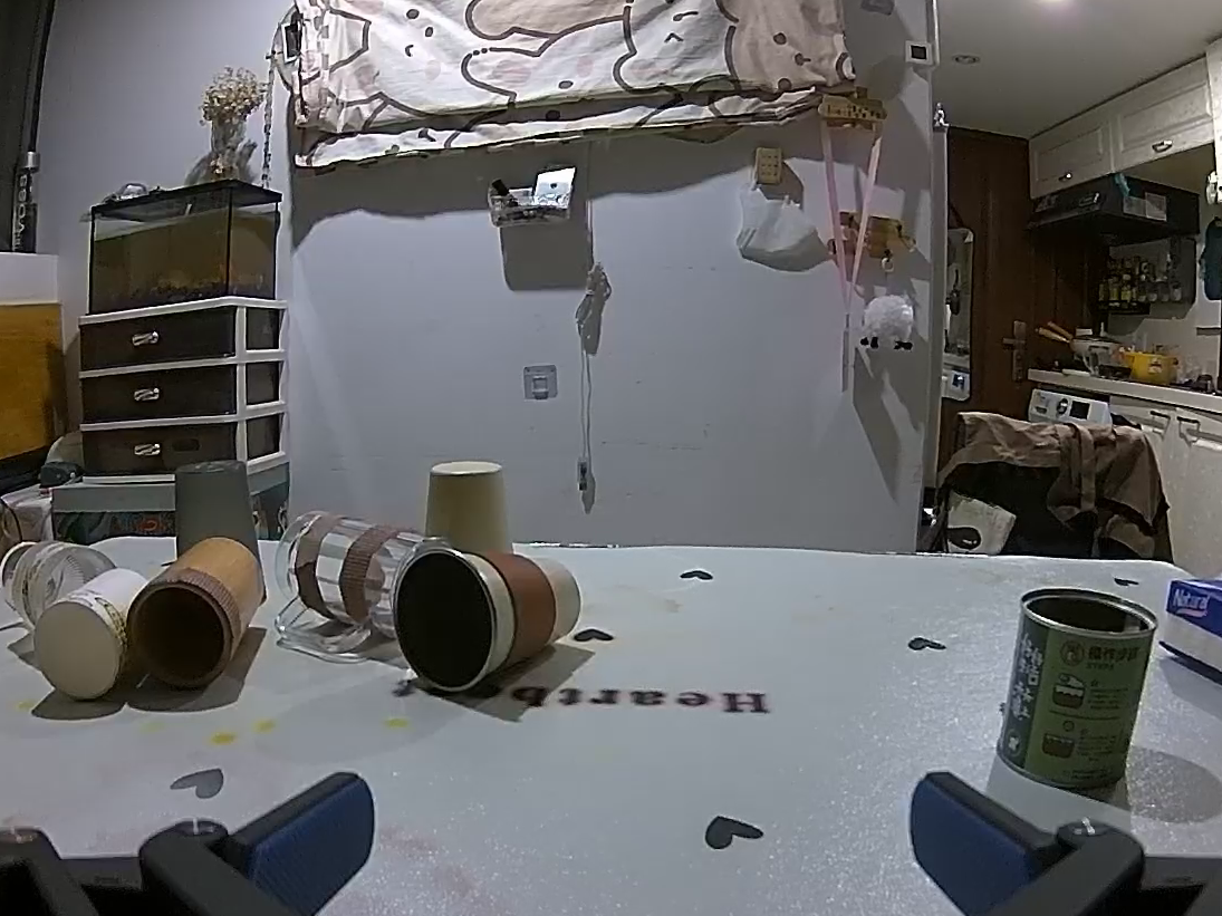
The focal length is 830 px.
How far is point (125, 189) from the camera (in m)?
1.102
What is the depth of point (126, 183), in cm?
124.0
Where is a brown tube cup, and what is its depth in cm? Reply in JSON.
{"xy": [193, 611], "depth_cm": 47.9}
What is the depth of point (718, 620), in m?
0.595
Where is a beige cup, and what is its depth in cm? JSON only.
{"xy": [472, 617], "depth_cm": 46.9}
